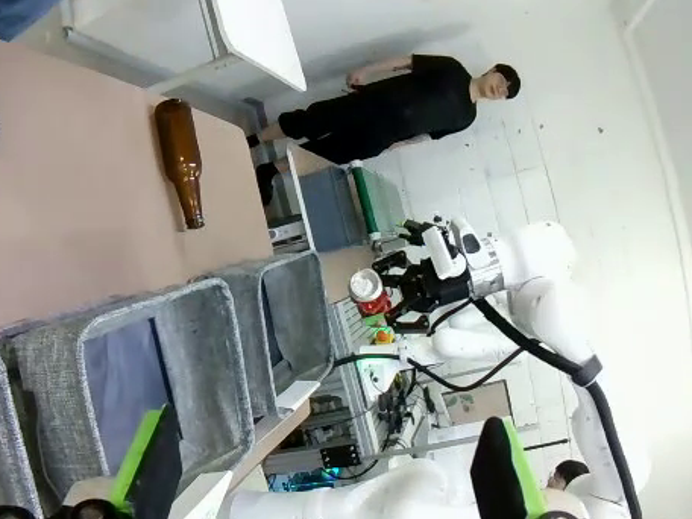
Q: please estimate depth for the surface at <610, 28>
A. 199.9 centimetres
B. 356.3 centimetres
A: B. 356.3 centimetres
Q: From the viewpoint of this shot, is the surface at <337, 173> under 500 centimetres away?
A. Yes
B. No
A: A. Yes
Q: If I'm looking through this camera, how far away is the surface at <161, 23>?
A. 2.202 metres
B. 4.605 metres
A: A. 2.202 metres
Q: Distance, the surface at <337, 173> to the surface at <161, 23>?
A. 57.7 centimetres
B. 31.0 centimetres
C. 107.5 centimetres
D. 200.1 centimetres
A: C. 107.5 centimetres
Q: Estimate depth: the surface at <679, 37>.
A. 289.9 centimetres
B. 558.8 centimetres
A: A. 289.9 centimetres
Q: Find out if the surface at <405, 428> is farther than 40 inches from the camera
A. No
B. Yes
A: B. Yes
